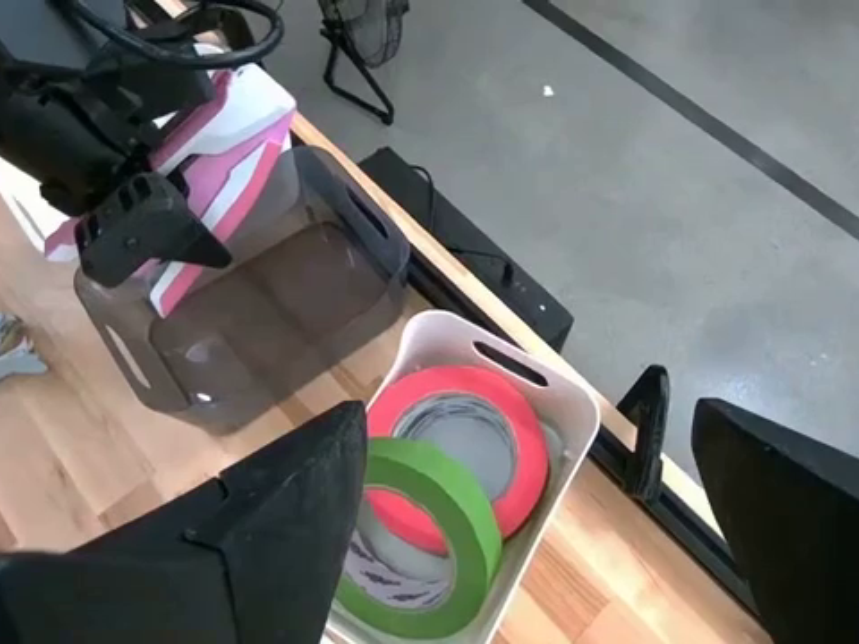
the white basket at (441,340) lateral offset from the fingertips: Left by 41 millimetres.
the tape at (416,609) distance (gripper tips): 282 millimetres.
the white basket approach depth from the jaw tips: 272 millimetres.
